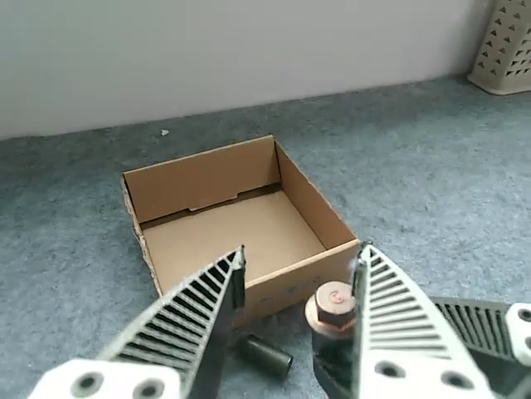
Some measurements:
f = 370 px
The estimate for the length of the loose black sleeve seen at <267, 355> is 40 millimeters.
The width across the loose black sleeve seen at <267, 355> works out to 18 millimeters.
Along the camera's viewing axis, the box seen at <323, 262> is 278 millimeters out.
